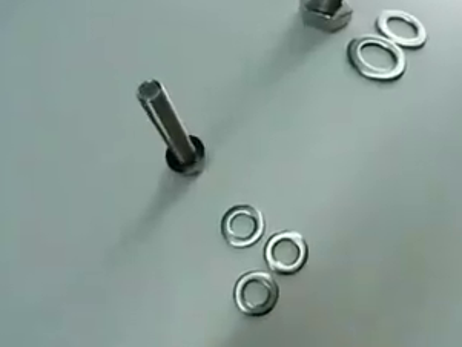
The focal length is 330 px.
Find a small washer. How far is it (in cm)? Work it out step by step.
Location: (275, 264)
Endpoints: (264, 253), (307, 253)
Size in pixels = 307 - 264 = 43 px
Real size ≈ 1.9 cm
Distance from the camera = focal length * real size / size in pixels = 330 * 1.9 / 43 = 14.6 cm
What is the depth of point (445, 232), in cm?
14.4
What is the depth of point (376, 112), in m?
0.158
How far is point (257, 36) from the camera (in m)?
0.169
